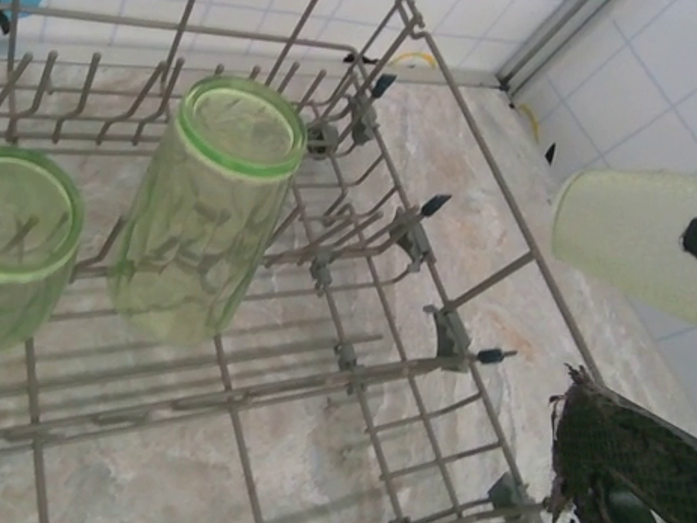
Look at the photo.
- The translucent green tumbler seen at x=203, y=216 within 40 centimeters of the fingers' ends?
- Yep
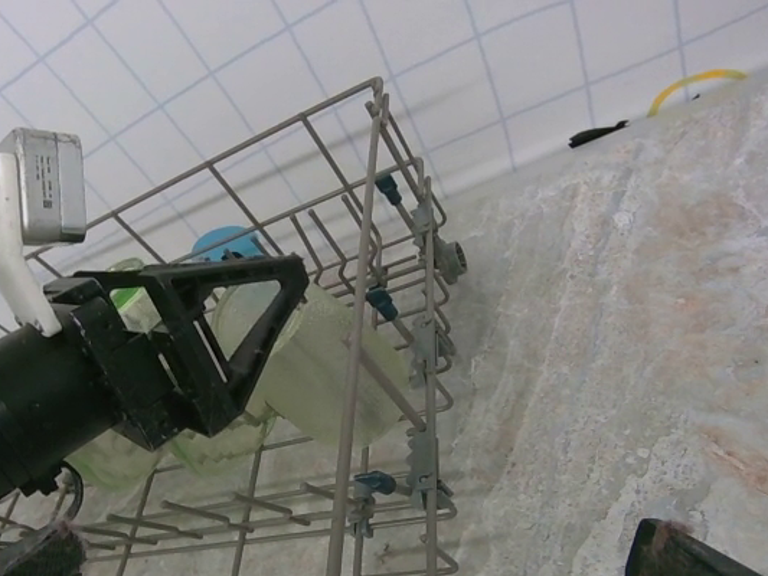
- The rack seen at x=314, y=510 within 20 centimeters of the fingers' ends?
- Nope
